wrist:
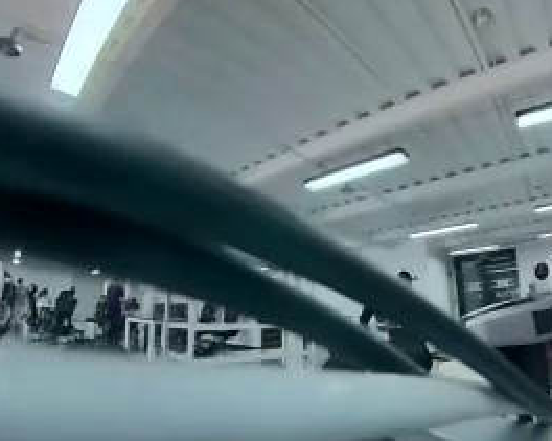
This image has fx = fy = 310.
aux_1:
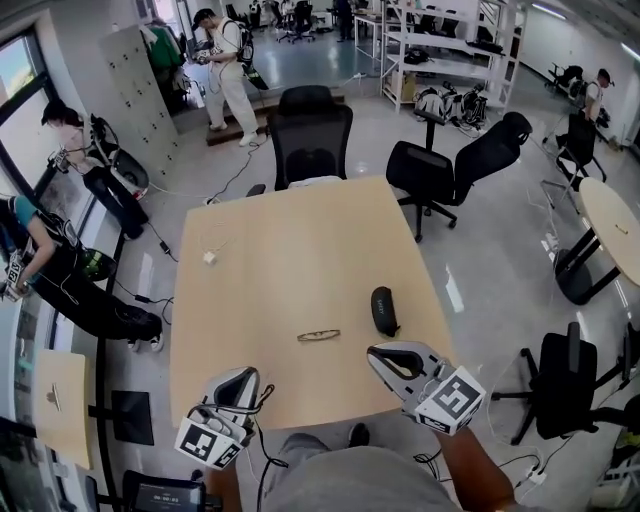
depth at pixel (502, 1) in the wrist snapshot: 140 cm.
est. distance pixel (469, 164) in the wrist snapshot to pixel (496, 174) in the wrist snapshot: 44 cm.
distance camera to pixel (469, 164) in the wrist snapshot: 353 cm.
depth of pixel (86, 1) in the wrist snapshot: 119 cm.
